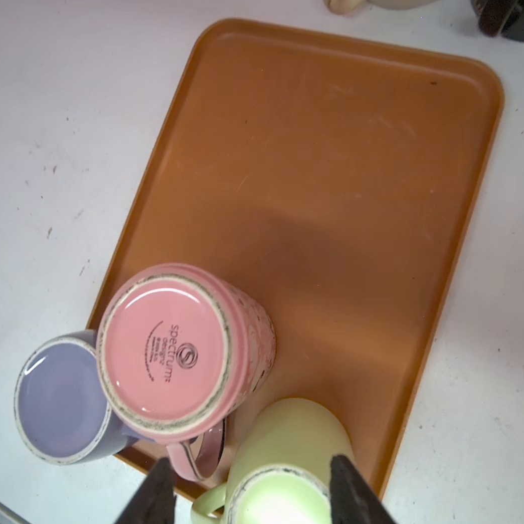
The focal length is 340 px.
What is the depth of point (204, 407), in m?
0.16
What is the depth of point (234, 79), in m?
0.32
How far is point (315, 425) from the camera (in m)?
0.21
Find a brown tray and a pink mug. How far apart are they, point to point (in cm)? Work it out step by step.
Brown tray: at (310, 182), depth ≈ 28.7 cm
Pink mug: at (186, 335), depth ≈ 17.5 cm
Difference across the image ≈ 13.6 cm
Depth difference = 28.7 − 17.5 = 11.2 cm
Total distance = √(difference across the image² + depth difference²) = √(13.6² + 11.2²) = 17.6 cm
